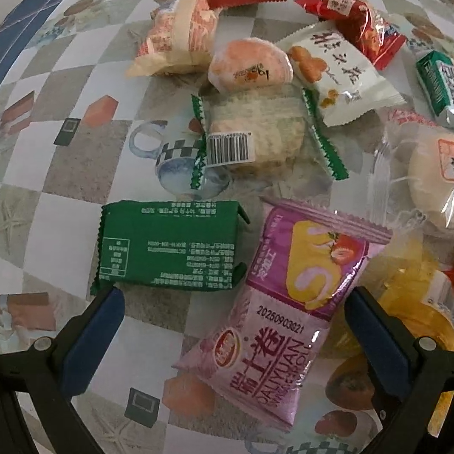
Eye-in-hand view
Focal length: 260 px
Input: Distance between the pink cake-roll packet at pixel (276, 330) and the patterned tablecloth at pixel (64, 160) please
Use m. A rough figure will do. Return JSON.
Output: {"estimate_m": 0.18}
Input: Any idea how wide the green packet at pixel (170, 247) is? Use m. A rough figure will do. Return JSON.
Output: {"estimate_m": 0.04}
